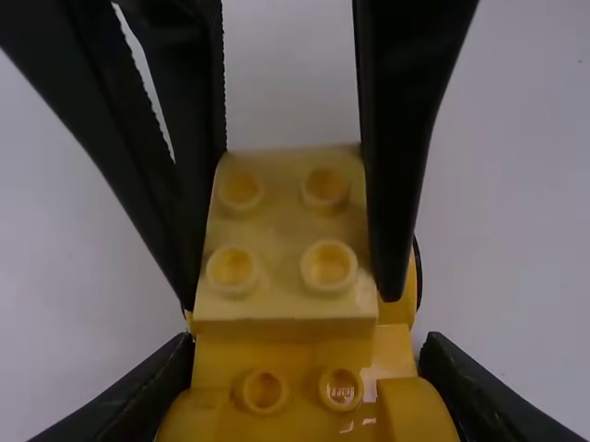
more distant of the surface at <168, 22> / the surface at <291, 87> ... The surface at <291, 87>
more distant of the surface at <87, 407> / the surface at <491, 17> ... The surface at <491, 17>
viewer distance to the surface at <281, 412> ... 3.0 inches
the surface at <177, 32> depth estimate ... 3.4 inches
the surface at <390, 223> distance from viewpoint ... 2.4 inches
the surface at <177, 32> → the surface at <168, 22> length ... 0.1 inches
